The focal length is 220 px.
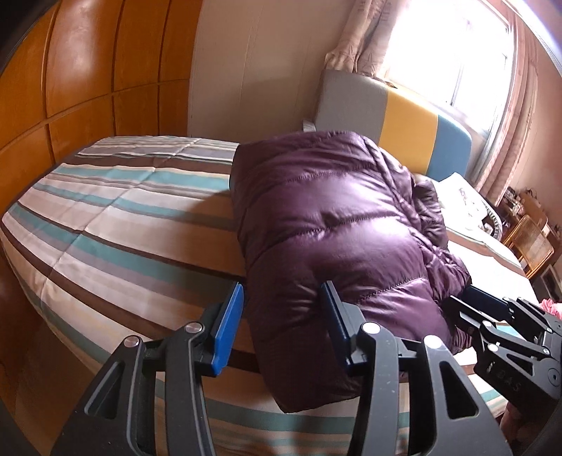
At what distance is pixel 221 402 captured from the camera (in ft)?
0.412

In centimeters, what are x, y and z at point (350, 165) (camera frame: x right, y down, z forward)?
(6.9, -6.8, 19.7)

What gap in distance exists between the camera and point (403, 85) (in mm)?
1027

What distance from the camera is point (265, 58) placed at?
103.4 centimetres

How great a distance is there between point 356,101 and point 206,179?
97.3cm

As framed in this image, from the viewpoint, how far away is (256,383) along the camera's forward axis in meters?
0.142

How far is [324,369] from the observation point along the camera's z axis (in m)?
0.089

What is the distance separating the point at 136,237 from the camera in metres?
0.234

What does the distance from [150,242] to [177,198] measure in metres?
0.099

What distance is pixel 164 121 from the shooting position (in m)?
1.086

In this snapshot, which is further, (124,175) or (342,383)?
(124,175)

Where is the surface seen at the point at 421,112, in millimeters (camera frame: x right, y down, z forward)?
(806, -699, 888)

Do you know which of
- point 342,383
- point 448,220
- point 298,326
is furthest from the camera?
point 448,220

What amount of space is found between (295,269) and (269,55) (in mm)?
1466

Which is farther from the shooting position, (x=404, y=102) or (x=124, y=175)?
(x=404, y=102)

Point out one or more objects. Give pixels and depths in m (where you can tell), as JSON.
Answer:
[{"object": "wooden wardrobe", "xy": [87, 70]}, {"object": "wicker chair", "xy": [530, 241]}, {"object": "curtained window", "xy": [456, 52]}, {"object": "purple quilted puffer jacket", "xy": [326, 224], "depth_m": 0.143}, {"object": "striped bed", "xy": [116, 210], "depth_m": 0.265}]

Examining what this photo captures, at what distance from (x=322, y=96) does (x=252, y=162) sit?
3.172 ft

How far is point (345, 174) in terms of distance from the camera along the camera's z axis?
185 mm
